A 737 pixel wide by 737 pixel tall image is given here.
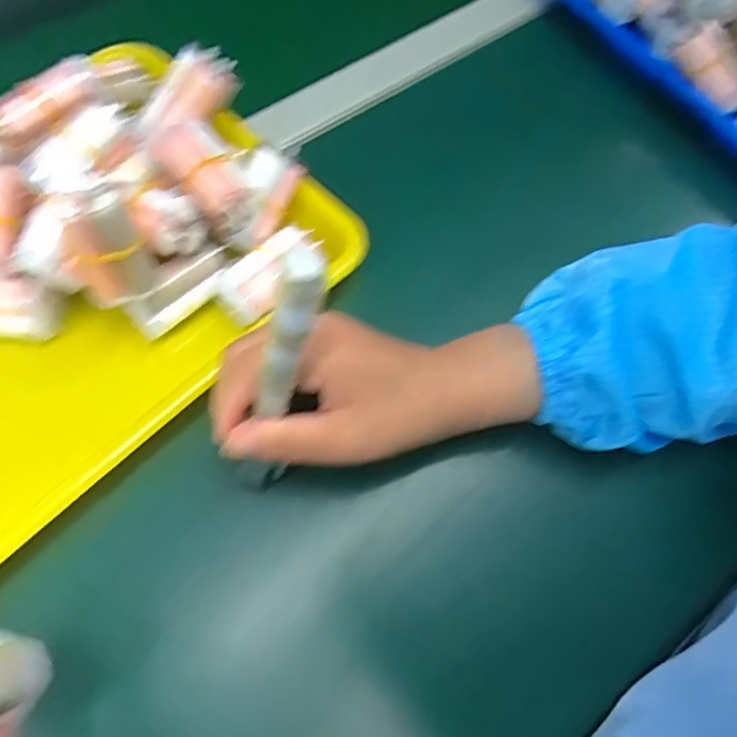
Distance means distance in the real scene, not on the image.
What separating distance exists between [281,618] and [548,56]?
1.617ft

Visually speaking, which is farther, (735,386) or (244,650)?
(244,650)

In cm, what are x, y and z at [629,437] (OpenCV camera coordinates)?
(14.1, 3.7, 32.5)

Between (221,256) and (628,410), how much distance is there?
0.25 metres

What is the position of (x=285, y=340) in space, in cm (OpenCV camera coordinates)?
(-3.4, -1.1, 24.6)

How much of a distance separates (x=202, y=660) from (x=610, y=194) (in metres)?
0.52

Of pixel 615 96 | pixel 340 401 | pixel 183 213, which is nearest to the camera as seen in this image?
pixel 340 401

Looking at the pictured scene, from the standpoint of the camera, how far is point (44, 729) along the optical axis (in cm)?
32.8

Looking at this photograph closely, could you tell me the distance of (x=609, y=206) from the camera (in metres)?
0.58

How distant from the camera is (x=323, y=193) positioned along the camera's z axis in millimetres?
394

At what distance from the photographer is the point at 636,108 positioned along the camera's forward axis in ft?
1.61

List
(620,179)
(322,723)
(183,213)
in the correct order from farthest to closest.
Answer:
1. (620,179)
2. (322,723)
3. (183,213)

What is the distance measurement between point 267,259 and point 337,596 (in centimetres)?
22.0

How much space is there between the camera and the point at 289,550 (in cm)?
39.5

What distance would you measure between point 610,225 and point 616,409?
1.104ft

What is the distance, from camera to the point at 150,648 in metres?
0.37

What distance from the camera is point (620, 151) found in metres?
0.52

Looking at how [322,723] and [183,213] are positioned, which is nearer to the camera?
[183,213]

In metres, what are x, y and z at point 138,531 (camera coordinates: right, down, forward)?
(-0.144, 0.102, 0.376)

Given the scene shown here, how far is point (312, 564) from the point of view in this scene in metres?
0.40

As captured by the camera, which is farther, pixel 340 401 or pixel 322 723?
pixel 322 723

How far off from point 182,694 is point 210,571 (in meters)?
0.07

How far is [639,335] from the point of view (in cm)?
31.0
